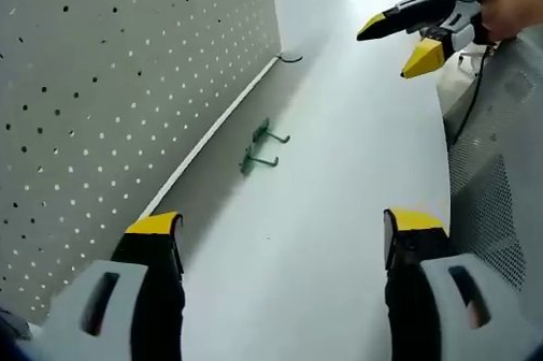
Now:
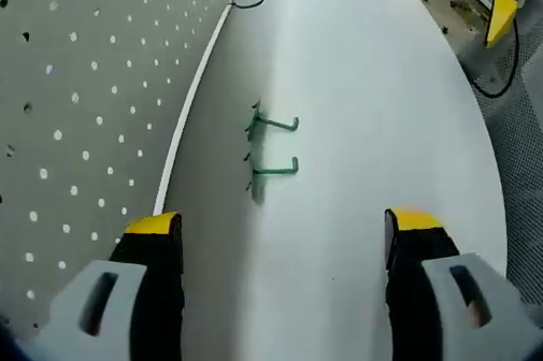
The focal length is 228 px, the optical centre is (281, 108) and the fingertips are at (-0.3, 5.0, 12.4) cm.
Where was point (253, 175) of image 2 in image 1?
[247, 159]
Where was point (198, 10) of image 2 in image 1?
[240, 52]
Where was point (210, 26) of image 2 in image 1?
[251, 70]
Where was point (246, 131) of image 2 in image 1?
[253, 134]
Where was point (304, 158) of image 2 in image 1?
[284, 159]
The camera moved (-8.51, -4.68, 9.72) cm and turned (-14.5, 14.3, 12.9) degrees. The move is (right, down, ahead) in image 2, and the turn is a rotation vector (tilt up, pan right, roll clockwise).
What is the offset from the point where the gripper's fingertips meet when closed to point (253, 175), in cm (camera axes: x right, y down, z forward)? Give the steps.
In image 1: (247, 159)
Lens distortion: small
Corrected for the turn = (247, 159) rotated by (14.5, -14.3, -12.9) degrees = (194, 115)
Disparity in y = 115 − 175 = -60 px
Pixels from centre = 115 − 108 = 7 px
Depth = (focal length × move down − pixels from centre × move ahead) / disparity = (228 × (-4.68) − 7 × 9.72) / (-60) = (-1067.04 − 68.04) / (-60) = -1135.08 / (-60) = 18.9 cm
Right of the camera ≈ -2.4 cm
Down from the camera ≈ 5.8 cm
Offset = (right, down, depth) − fingertips = (-2.4, 5.8, 18.9) − (-0.3, 5.0, 12.4) = (-2.1, 0.8, 6.5) cm
Would closing now pinch that exact spot? no
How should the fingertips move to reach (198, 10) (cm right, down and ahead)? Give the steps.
In image 1: (240, 52)
Lens distortion: too large to triangulate
Depth ≈ 25.1 cm
Right of the camera ≈ -10.3 cm
Down from the camera ≈ -12.3 cm
Offset = (right, down, depth) − fingertips = (-10.3, -12.3, 25.1) − (-0.3, 5.0, 12.4) = (-10.0, -17.3, 12.7) cm
Would closing now pinch that exact spot? no
